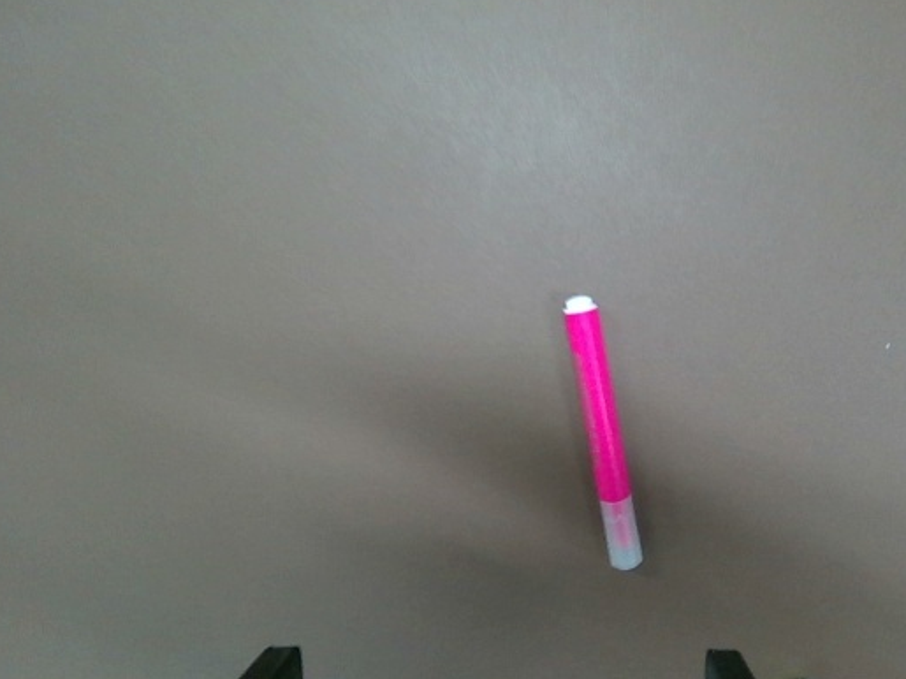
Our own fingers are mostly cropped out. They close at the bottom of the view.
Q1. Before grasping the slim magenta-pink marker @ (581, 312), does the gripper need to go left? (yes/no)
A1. No

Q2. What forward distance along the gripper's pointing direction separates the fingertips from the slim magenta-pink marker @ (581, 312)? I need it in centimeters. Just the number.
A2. 15

